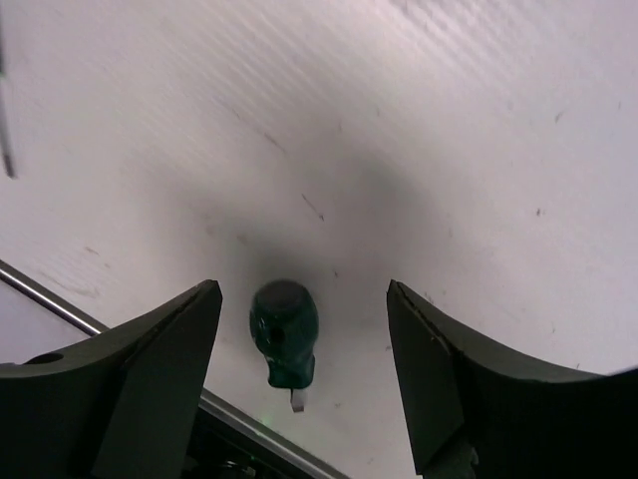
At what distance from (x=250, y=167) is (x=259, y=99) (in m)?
0.030

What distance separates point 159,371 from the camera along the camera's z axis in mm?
94

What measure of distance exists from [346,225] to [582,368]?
15.2 cm

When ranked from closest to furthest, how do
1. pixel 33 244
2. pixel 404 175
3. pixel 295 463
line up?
pixel 404 175 < pixel 33 244 < pixel 295 463

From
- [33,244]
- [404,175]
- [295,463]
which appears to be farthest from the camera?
[295,463]

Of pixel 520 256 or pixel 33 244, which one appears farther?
pixel 33 244

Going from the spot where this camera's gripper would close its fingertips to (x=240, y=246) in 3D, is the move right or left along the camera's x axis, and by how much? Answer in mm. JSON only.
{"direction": "left", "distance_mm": 33}

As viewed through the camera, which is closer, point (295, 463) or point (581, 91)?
point (581, 91)

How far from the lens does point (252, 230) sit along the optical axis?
192mm

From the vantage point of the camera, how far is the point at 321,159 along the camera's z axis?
17.2cm

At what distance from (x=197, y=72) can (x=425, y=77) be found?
93 mm

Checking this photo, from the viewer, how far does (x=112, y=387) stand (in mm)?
73

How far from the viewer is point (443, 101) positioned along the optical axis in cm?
15.6

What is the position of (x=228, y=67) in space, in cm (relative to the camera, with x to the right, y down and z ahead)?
(-3.7, -7.3, 15.9)

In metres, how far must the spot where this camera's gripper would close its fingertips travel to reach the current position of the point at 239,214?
0.060

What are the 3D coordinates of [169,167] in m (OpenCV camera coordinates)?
(-0.070, -0.037, 0.182)

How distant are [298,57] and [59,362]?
0.133 m

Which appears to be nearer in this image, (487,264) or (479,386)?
(479,386)

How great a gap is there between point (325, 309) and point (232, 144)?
0.097m

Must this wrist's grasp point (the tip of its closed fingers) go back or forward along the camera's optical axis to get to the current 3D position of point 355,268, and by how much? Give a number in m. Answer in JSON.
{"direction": "forward", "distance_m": 0.046}

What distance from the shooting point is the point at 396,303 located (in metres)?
0.137

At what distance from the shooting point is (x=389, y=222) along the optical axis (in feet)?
0.598

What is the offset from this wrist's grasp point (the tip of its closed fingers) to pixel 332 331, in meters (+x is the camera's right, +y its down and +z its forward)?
(0.014, 0.031, 0.066)

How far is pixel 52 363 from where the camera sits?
7.0 centimetres

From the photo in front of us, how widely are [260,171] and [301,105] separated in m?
0.035

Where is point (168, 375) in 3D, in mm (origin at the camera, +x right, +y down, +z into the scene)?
(-39, 34, 100)

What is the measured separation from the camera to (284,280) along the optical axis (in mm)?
203
